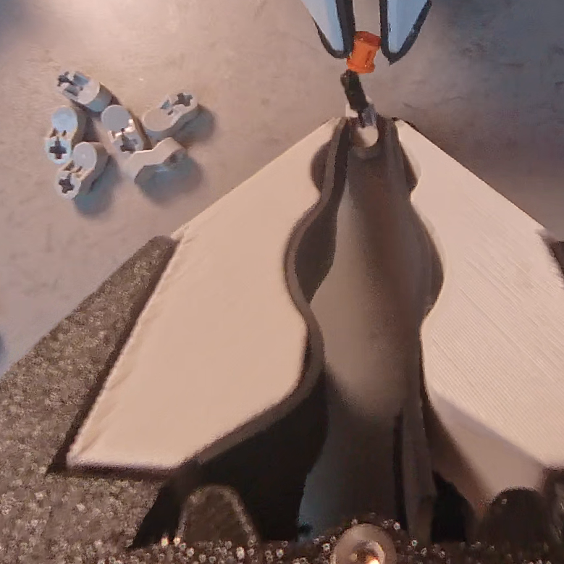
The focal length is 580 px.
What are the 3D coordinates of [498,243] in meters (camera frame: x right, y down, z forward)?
(0.036, -0.007, 0.092)

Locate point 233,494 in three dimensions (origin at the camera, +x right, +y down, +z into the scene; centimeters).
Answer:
(-0.4, 2.1, 6.6)

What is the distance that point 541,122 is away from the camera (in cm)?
14.0

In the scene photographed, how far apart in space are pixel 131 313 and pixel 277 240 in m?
0.025

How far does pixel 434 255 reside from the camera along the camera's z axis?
0.093m

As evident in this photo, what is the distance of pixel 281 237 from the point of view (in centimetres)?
9.8

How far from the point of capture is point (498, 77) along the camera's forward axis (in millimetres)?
143

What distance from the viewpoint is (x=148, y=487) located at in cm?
6.9

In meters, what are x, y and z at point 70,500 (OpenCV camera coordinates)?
(-0.020, 0.021, 0.069)

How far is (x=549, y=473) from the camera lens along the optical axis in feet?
0.208

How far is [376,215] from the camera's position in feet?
0.485

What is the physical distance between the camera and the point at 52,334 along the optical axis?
89 mm

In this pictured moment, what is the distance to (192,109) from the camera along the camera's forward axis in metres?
0.156
